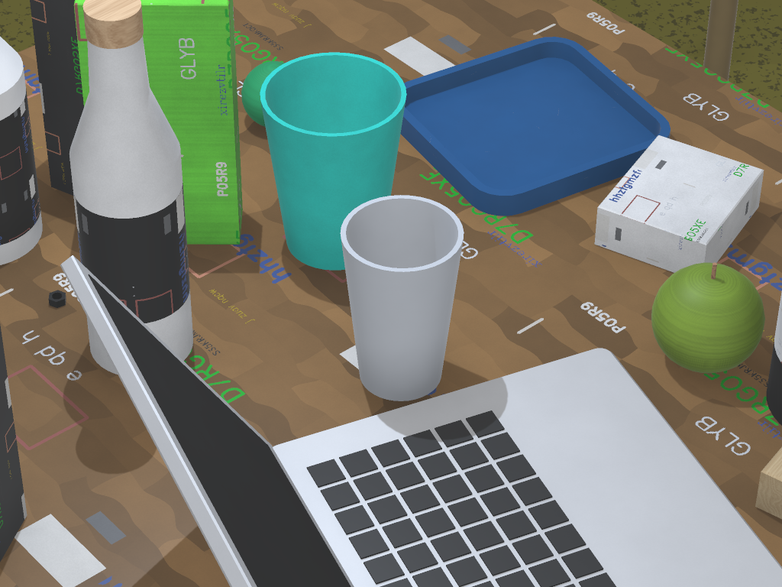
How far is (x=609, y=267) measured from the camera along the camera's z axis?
135.4 centimetres

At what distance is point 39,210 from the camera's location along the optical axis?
4.477 ft

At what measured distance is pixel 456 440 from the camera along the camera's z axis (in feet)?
3.996

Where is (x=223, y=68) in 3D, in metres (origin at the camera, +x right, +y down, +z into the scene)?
(-0.096, -0.129, 1.284)

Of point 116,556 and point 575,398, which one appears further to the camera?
point 575,398

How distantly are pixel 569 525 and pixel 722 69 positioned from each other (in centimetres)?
125.1

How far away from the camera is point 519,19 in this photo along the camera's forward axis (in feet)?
5.129

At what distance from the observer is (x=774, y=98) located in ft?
8.921

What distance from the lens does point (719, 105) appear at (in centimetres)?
148.4

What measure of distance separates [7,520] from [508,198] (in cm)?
39.3

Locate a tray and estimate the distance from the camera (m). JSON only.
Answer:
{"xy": [528, 124], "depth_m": 1.461}

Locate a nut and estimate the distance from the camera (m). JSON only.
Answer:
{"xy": [55, 297], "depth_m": 1.326}

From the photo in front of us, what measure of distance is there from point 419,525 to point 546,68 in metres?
0.447

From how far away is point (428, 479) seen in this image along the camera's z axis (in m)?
1.196

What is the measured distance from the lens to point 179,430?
3.302 ft

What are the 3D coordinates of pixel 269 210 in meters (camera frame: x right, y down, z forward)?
(-0.076, -0.052, 1.395)

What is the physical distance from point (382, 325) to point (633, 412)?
0.148 metres

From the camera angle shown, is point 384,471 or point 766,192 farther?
point 766,192

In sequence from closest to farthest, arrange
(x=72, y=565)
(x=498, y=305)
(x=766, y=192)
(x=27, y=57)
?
(x=72, y=565) < (x=498, y=305) < (x=766, y=192) < (x=27, y=57)
